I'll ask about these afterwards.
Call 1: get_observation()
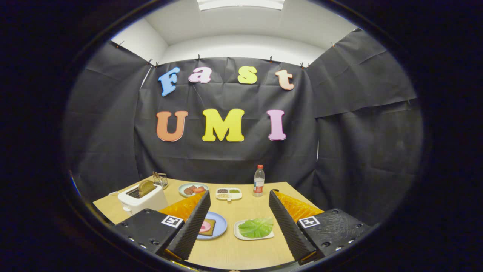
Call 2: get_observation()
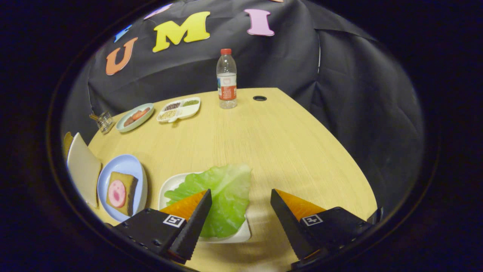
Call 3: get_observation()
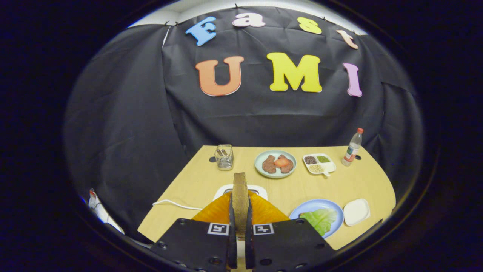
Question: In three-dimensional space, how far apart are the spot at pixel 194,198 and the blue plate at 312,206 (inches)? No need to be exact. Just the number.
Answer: 18

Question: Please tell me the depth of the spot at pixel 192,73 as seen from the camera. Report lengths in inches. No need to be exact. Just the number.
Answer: 25

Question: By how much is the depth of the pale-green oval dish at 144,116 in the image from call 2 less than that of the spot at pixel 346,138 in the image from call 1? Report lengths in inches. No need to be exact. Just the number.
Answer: 13

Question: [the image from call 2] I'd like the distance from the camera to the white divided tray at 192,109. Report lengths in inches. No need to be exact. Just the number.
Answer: 15

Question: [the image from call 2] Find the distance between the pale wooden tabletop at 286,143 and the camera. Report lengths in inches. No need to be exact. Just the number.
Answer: 11

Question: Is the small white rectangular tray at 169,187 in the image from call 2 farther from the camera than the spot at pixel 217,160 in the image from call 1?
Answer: No.

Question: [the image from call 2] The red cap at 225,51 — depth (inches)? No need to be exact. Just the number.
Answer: 10

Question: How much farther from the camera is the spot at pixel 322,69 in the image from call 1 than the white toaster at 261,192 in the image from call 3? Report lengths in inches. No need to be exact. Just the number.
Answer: 20

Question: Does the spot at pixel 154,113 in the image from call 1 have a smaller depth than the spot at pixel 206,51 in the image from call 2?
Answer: No.

